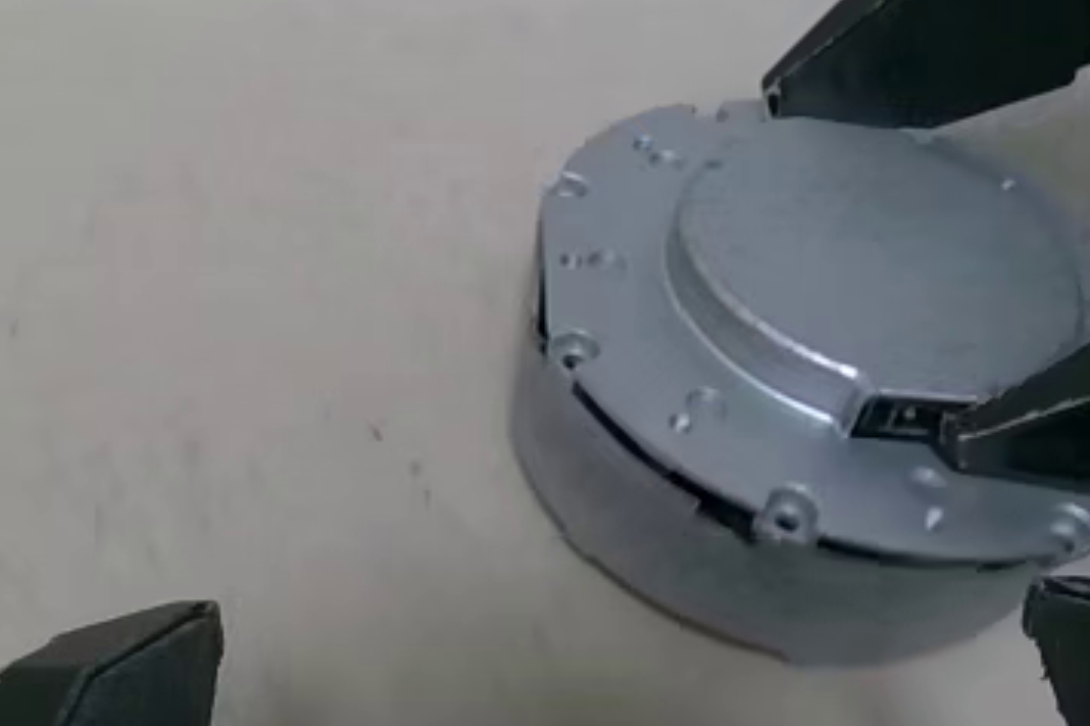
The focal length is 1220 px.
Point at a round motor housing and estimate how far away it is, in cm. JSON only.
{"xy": [748, 274], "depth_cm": 14.7}
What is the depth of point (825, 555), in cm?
13.4
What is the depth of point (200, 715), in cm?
9.8
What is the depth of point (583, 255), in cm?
15.6
